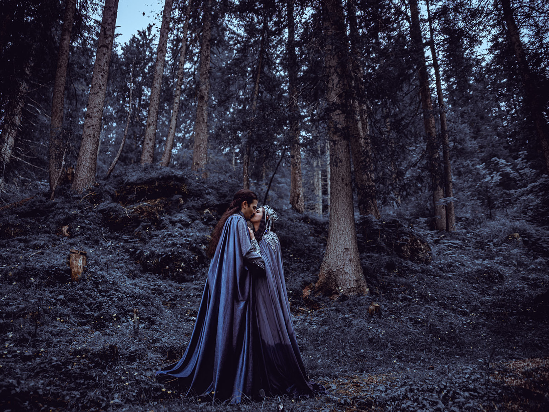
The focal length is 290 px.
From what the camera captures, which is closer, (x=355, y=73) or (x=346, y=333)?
(x=346, y=333)

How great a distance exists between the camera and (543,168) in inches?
309

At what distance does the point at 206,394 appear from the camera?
3.19 meters

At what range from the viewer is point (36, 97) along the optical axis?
11.6 meters

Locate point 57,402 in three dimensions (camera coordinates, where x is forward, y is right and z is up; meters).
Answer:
(2.79, -2.18, -1.97)

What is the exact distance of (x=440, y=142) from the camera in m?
9.16

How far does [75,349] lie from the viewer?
3.78 meters

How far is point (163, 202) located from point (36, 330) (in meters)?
6.42

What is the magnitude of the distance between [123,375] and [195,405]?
125 cm

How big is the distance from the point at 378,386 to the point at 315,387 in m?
0.78

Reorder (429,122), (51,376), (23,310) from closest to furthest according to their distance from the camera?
(51,376)
(23,310)
(429,122)

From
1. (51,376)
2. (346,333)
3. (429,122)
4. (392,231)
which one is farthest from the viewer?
(429,122)

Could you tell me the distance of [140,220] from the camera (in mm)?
9022

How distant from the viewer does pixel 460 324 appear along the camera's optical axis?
20.2ft

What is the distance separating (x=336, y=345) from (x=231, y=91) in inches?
467

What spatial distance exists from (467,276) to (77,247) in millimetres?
10952

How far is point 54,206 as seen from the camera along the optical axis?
838 centimetres

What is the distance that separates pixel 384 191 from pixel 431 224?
6.55 metres

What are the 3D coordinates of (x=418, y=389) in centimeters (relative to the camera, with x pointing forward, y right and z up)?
(332, 163, -209)

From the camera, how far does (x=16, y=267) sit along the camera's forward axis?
5.44 m

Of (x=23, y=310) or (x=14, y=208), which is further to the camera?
(x=14, y=208)

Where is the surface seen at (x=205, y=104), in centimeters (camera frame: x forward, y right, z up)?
(1296, -317, 464)

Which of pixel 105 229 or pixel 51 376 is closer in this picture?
pixel 51 376
